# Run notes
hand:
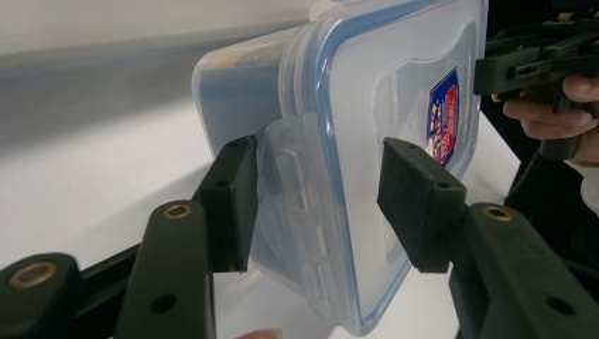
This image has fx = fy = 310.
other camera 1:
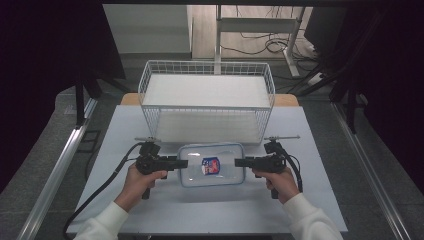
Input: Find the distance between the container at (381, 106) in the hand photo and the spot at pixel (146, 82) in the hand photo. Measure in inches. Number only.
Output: 6
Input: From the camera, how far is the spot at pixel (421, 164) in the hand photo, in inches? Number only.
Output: 3
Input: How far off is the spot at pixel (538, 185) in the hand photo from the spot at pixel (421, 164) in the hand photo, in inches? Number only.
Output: 17
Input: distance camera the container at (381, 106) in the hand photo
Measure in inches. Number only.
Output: 5
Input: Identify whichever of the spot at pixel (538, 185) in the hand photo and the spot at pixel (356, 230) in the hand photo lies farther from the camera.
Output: spot at pixel (538, 185) in the hand photo
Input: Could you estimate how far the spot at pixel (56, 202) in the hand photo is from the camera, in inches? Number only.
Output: 6
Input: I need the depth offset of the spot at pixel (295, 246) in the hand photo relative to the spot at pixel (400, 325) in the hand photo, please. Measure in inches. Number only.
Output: -4
